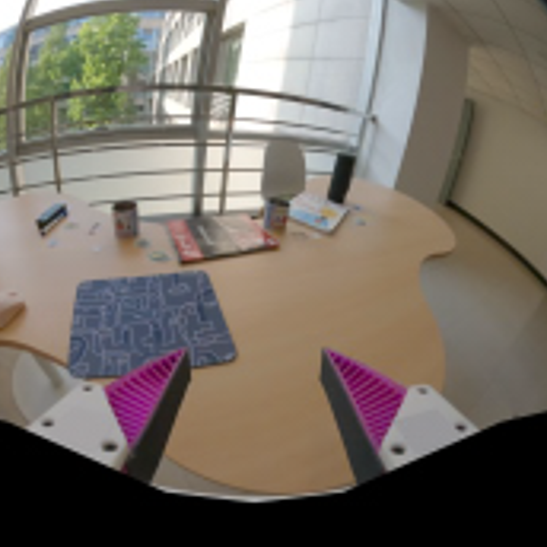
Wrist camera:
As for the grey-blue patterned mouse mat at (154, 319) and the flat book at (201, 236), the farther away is the flat book.
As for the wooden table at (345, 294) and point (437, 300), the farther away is point (437, 300).
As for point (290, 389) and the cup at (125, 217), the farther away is the cup at (125, 217).
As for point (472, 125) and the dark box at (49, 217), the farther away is point (472, 125).
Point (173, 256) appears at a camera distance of 65.3 cm.
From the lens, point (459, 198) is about 427.2 cm away.
